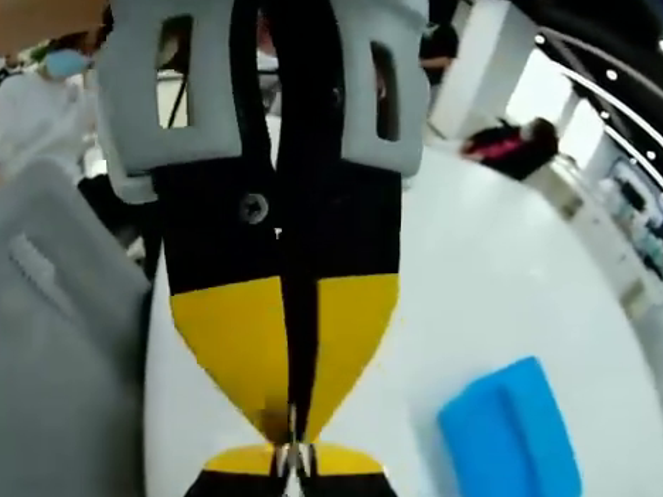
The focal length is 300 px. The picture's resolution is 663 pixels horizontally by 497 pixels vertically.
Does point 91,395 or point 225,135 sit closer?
point 225,135

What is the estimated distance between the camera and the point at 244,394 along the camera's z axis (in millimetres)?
55

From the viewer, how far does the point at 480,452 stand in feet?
0.583

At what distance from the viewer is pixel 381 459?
0.187m

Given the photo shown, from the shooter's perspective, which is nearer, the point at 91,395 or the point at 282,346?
the point at 282,346

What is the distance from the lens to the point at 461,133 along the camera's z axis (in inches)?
135.22

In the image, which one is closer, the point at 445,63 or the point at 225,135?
the point at 225,135

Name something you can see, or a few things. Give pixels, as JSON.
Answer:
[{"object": "thin metal tweezers", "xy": [291, 455]}]

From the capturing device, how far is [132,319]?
8.54 inches

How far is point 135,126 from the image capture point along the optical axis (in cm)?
4.4

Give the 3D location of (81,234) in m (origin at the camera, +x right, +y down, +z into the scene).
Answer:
(-0.186, -0.019, 0.169)

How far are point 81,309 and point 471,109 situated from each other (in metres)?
4.039

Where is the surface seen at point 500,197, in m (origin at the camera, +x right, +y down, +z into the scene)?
(0.444, -0.147, 0.693)

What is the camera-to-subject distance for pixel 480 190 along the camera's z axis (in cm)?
66.4

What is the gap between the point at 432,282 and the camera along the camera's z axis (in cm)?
35.3

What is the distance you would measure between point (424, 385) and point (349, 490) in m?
0.213

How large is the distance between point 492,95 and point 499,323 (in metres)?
3.911

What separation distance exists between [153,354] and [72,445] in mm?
101
